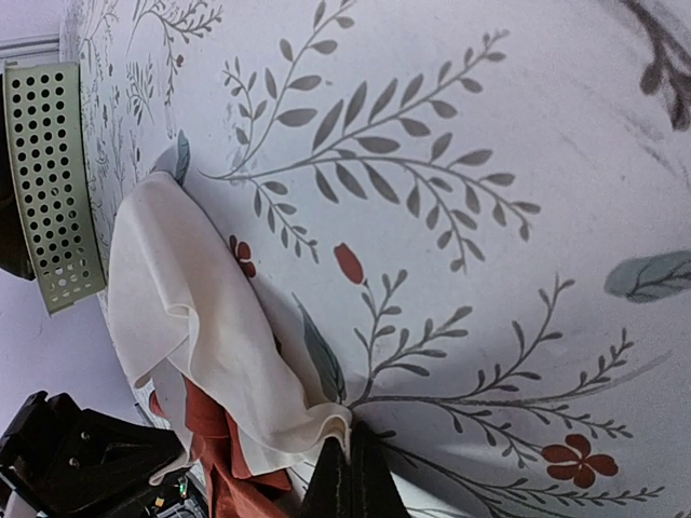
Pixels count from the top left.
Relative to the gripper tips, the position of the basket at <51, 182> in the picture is higher.
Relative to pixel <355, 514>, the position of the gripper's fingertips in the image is higher.
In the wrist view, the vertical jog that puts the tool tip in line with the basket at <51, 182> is 0.03 metres up.
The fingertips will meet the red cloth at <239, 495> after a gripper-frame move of 0.05 metres left, 0.07 metres down and 0.02 metres forward.
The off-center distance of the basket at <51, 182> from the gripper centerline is 0.31 metres left.
